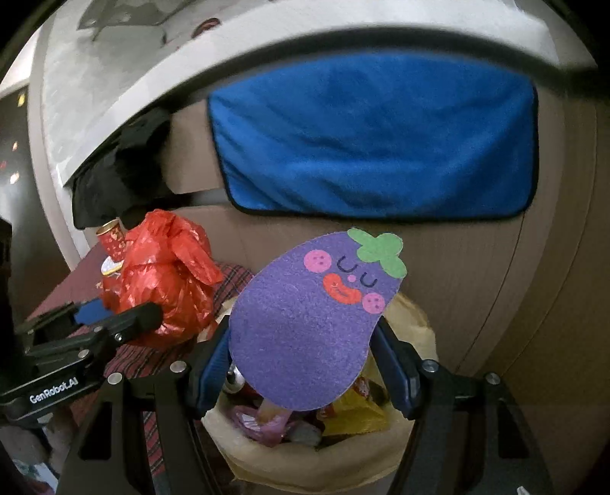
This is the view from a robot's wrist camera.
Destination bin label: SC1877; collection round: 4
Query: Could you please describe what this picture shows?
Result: A robot gripper holds a purple eggplant-shaped item with a smiling face above a beige container of rubbish, with a red plastic bag to the left and a blue cloth hanging behind.
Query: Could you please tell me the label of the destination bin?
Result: The destination bin label is SC1877.
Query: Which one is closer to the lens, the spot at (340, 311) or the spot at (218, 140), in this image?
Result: the spot at (340, 311)
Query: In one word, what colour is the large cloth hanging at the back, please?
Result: Blue
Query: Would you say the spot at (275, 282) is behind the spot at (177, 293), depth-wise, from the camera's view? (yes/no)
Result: no
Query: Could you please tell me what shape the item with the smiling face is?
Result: It is shaped like an eggplant.
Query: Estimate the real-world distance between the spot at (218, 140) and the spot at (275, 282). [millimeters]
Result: 214 millimeters
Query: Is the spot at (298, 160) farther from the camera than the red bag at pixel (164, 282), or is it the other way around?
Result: the spot at (298, 160)
